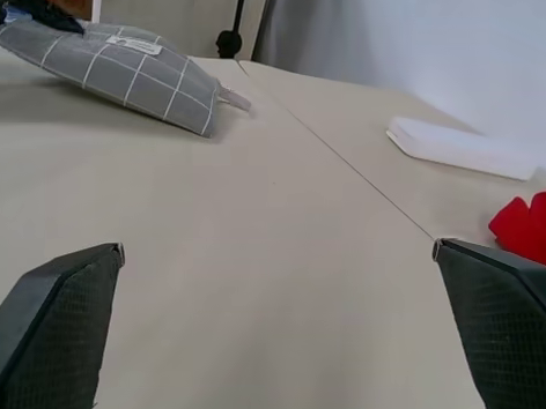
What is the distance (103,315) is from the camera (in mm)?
89

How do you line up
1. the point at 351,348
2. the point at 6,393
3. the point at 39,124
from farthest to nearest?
the point at 39,124 → the point at 351,348 → the point at 6,393

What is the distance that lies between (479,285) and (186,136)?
0.38 m

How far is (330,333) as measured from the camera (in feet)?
0.79

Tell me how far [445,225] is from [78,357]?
0.38 metres

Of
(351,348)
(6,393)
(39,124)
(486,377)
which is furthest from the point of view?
(39,124)

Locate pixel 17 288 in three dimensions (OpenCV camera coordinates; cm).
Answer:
(-4.1, 1.4, 7.1)

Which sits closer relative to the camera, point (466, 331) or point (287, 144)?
point (466, 331)

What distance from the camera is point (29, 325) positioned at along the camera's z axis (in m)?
0.06

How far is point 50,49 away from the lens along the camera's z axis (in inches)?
16.06

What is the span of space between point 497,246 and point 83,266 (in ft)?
1.21

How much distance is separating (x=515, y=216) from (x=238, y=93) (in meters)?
0.36

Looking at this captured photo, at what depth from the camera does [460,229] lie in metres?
0.41

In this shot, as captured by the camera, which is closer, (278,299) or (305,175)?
(278,299)

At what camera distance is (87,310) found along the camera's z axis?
0.08 metres

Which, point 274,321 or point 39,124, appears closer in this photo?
point 274,321

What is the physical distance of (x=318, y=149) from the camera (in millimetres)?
500

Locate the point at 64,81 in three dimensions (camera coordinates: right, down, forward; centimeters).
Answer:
(-21.7, -12.8, 47.0)

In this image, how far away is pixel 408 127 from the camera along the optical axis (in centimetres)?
60.1

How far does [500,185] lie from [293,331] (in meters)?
0.45

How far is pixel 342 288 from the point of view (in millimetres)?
279

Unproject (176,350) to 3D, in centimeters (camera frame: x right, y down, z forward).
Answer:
(-4.3, 6.5, 20.0)

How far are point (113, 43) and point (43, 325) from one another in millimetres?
435
